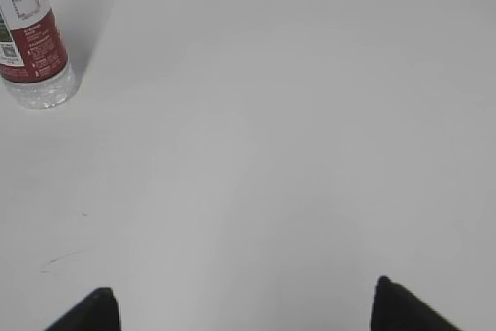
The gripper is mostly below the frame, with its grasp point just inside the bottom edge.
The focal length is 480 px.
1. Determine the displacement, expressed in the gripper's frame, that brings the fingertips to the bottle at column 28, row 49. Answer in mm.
Left 178 mm / up 33 mm / forward 340 mm
